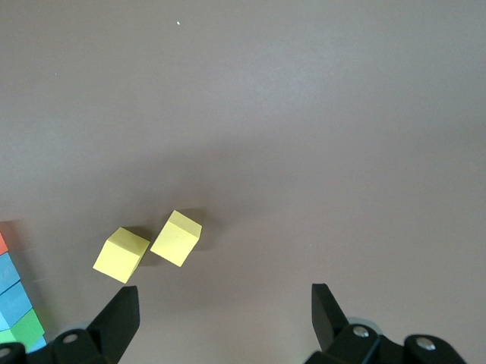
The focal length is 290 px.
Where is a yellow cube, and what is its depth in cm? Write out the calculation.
Location: (124, 249)
Endpoints: (110, 276), (132, 233)
Apparent size = √((132 - 110)² + (276 - 233)²) = 48 px
Physical size ≈ 8.2 cm
Distance from the camera = focal length · physical size / apparent size = 290 · 8.2 / 48 = 49.5 cm
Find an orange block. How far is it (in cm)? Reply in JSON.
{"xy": [4, 249], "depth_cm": 54.7}
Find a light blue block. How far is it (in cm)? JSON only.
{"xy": [16, 305], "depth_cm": 55.0}
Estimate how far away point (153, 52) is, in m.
0.481
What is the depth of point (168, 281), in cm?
57.6
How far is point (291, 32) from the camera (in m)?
0.479
